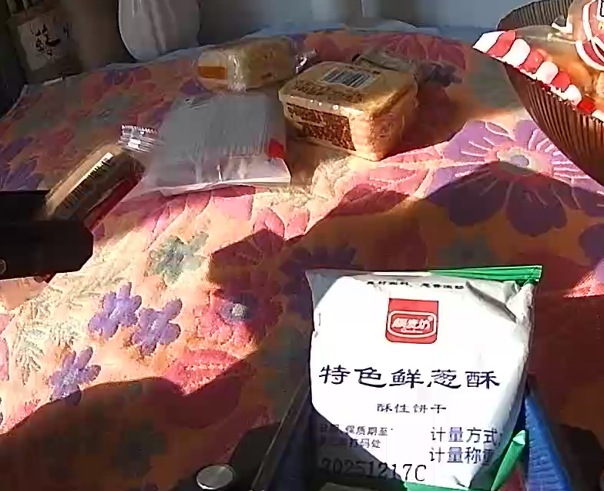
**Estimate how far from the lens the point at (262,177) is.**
26.9 cm

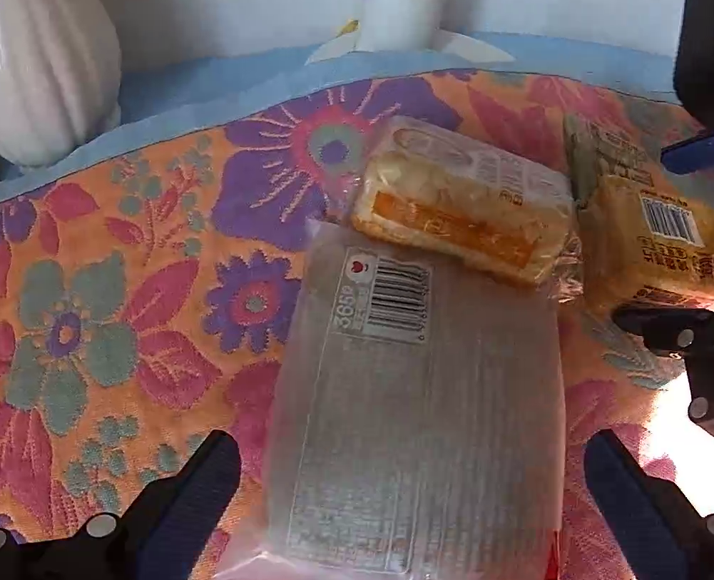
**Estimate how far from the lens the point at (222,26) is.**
25.9 cm

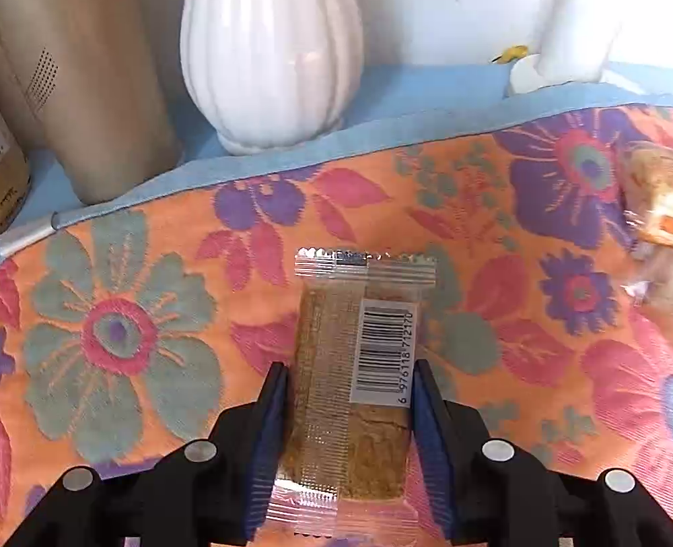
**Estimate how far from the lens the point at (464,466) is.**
7.4 cm

